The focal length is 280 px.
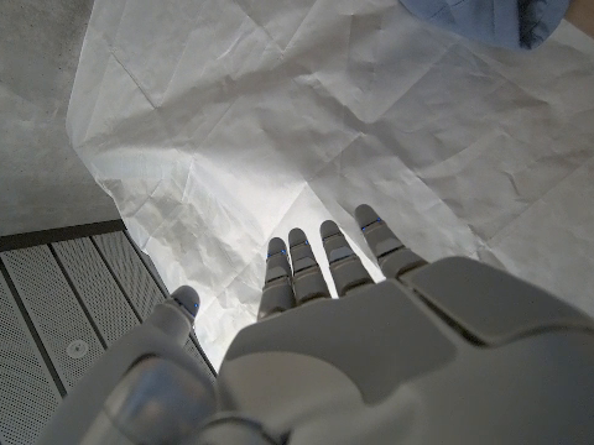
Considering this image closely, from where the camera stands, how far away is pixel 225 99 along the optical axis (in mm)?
583

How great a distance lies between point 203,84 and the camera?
2.090ft

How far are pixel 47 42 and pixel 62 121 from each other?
265 mm

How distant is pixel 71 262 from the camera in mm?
1204

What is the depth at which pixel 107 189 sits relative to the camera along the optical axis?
0.807 metres

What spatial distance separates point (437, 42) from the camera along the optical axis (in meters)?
0.468

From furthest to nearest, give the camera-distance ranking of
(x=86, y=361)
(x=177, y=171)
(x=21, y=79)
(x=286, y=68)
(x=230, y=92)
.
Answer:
1. (x=86, y=361)
2. (x=21, y=79)
3. (x=177, y=171)
4. (x=230, y=92)
5. (x=286, y=68)

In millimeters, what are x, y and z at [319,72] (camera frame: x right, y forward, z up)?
(37, 507, 247)

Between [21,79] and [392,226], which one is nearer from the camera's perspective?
[392,226]

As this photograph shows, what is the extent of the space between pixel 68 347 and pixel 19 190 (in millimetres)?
622

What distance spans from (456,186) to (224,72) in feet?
1.658

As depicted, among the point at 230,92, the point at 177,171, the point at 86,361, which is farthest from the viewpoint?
the point at 86,361

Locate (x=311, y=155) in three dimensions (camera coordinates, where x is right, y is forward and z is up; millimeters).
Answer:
(22, 487, 108)

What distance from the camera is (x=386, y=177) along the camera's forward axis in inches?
17.84

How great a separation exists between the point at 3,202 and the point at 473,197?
5.049 feet

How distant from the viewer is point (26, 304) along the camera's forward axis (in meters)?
0.983

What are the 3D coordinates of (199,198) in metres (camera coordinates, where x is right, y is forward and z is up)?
(-0.233, 0.631, 0.053)

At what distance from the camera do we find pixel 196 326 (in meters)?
0.658

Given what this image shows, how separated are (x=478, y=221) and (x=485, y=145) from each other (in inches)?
4.05

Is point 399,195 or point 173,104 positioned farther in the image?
point 173,104

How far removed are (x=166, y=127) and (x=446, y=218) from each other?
2.050 ft

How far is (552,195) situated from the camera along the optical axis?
405 mm

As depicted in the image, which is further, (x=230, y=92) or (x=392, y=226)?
(x=230, y=92)
